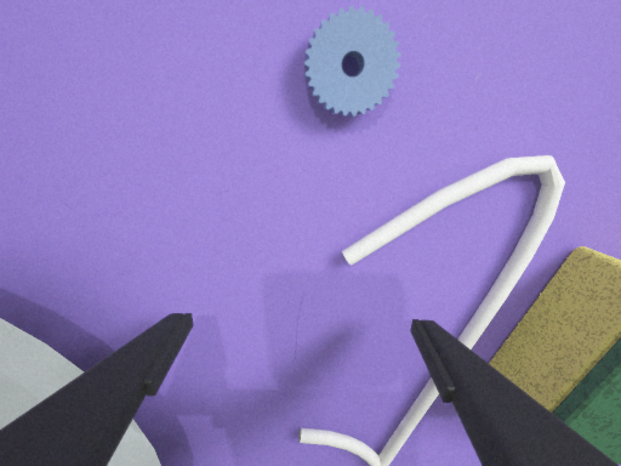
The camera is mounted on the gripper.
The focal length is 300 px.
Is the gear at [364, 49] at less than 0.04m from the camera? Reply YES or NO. NO
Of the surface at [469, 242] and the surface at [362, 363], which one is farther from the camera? surface at [362, 363]
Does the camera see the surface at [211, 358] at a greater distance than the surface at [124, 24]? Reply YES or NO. YES
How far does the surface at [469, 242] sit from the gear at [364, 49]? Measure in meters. 0.080
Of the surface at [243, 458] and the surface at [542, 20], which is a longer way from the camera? surface at [243, 458]
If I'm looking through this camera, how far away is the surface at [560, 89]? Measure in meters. 0.097
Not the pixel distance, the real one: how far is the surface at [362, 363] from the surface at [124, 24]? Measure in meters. 0.152
